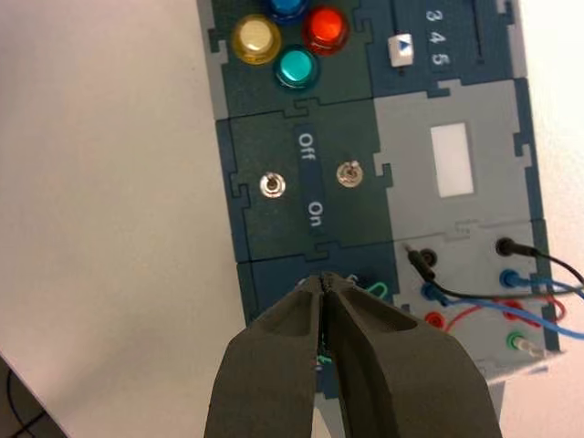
How far is the dark blue-grey box at (280, 228) located from the bottom switch at (271, 185)? 3.0 cm
How far from the camera would you say the white counter at (51, 182) is? 35.3 cm
Determine whether point (67, 299) is positioned farther from the camera than the dark blue-grey box at (280, 228). yes
So how far away from us is the bottom switch at (271, 185) in this picture? 26.5 cm
Estimate the camera's range to point (509, 313). 26.7 cm
Tell me the distance from the viewpoint to point (516, 324). 27.0 cm
Estimate the distance between the camera and point (395, 62). 25.7 cm
